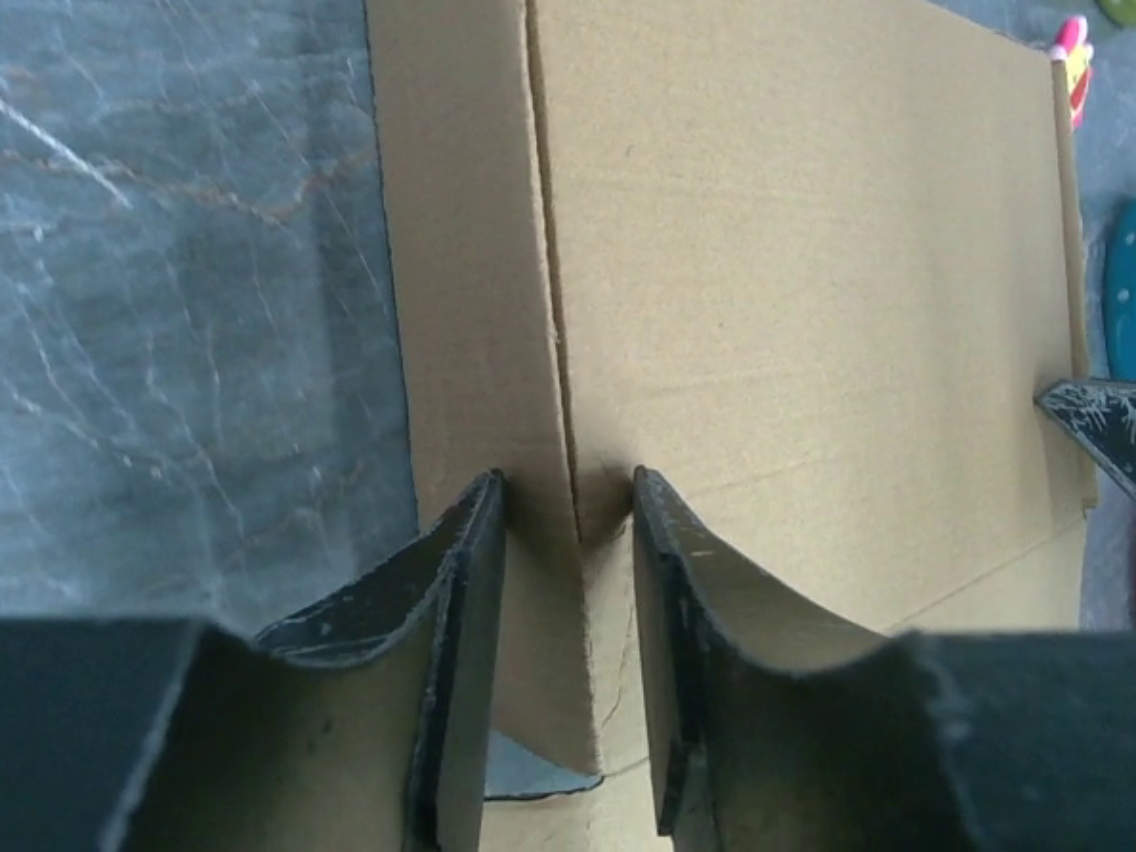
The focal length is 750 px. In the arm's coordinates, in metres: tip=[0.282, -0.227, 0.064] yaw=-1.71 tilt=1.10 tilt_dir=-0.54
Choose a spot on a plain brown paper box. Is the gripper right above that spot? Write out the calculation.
Plain brown paper box: at (734, 222)
Spot straight below the gripper: (569, 489)
Error right in the picture ≈ 0.037 m
Error up in the picture ≈ 0.059 m
Picture right, in the arm's axes = (cos(yaw), sin(yaw)) = (cos(-1.71), sin(-1.71)) = (-0.139, -0.990)
Picture up, in the arm's axes = (-sin(yaw), cos(yaw)) = (0.990, -0.139)
Move = error right × picture right + error up × picture up = 0.037 × (-0.139, -0.990) + 0.059 × (0.990, -0.139) = (0.053, -0.045) m
Goal = tip + move = (0.282, -0.227) + (0.053, -0.045) = (0.335, -0.272) m
Length of the move = √(0.053² + (-0.045)²) = 0.070 m
Lined up (within 0.02 m)? 0.070 ≥ 0.02, so no
